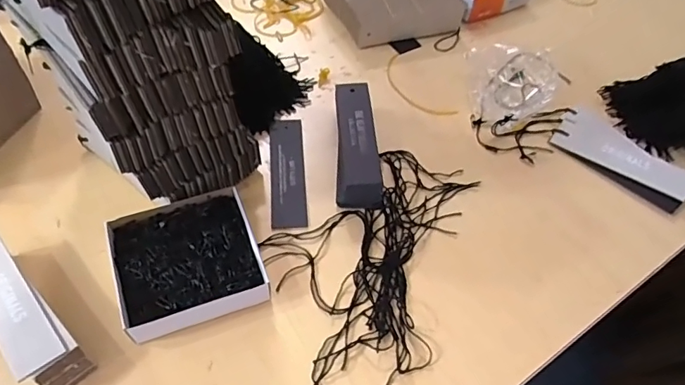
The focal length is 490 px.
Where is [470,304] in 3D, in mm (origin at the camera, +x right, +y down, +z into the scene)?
(101, 89, 382)

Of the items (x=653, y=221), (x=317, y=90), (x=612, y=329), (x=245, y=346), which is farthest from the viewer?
(x=612, y=329)

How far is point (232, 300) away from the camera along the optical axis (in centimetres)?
36.7

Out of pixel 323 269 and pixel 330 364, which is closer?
pixel 330 364

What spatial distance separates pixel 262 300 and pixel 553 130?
33.5 centimetres

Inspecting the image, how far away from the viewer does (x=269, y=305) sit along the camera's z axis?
0.369 meters

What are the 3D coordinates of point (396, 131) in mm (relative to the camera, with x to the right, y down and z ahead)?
(53, -59, 489)

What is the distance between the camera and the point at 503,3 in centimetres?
61.3

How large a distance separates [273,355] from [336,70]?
32.1cm

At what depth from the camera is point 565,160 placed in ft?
1.573

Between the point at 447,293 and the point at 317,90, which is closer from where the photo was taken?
the point at 447,293

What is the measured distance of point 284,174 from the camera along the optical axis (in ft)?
1.474

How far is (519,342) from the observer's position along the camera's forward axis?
360 mm

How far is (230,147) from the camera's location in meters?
0.399

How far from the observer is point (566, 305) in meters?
0.384

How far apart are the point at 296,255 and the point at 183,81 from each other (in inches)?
6.23

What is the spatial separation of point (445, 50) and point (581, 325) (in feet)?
1.121

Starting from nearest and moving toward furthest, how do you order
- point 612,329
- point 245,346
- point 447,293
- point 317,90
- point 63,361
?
point 63,361 → point 245,346 → point 447,293 → point 317,90 → point 612,329

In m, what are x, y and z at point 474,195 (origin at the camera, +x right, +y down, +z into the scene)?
(0.120, 0.004, 0.447)

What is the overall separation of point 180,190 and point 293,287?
12.0 cm

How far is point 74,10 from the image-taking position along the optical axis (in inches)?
9.65

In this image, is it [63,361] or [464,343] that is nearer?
[63,361]

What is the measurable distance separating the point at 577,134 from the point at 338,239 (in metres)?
0.268
